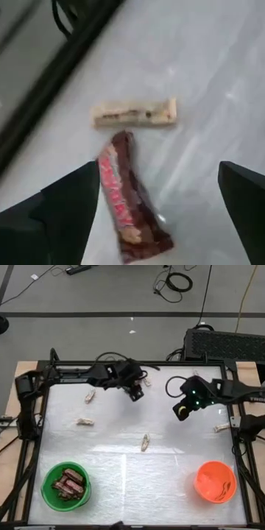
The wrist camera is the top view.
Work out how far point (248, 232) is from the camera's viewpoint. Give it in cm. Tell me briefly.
The camera sees point (248, 232) at a depth of 8.3 centimeters.
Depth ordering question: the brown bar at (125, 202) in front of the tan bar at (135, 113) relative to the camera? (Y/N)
Y
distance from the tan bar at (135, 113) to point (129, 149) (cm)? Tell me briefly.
The segment joining the tan bar at (135, 113) and point (129, 149) has a length of 3.2 centimeters.
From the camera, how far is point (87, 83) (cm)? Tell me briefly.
The range from the camera to point (87, 83) is 24.2 centimeters.
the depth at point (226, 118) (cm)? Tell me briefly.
From where the picture was taken, point (226, 118) is about 20.4 centimeters away.
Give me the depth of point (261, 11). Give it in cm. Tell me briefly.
The range from the camera to point (261, 11) is 23.0 centimeters.
